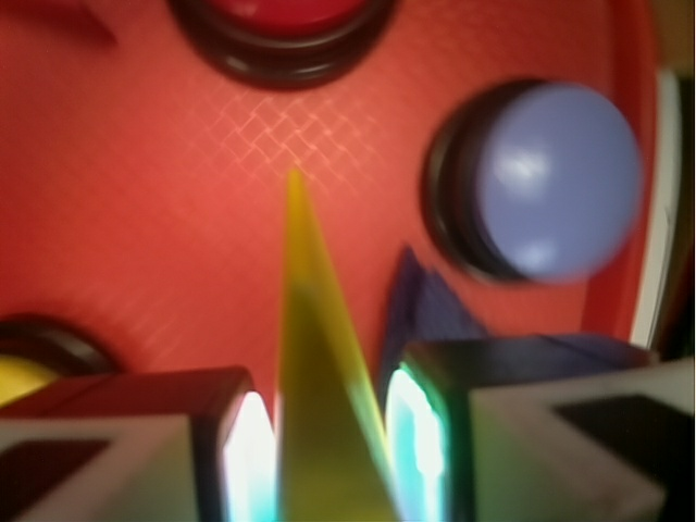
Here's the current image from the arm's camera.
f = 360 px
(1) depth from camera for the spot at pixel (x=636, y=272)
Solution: 6.0 inches
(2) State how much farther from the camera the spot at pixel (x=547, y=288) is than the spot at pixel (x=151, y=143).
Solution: 1.6 inches
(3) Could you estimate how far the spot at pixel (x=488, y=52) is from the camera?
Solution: 5.5 inches
